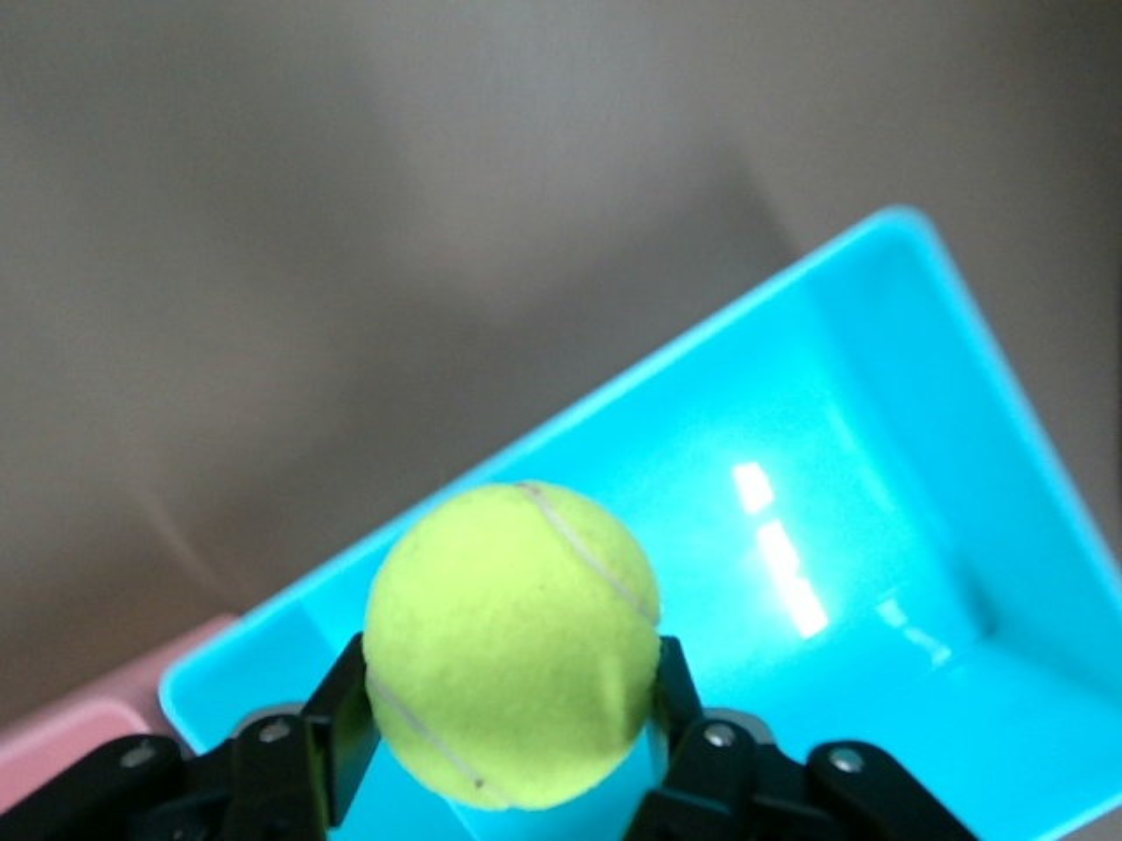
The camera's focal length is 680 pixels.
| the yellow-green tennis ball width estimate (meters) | 0.06 |
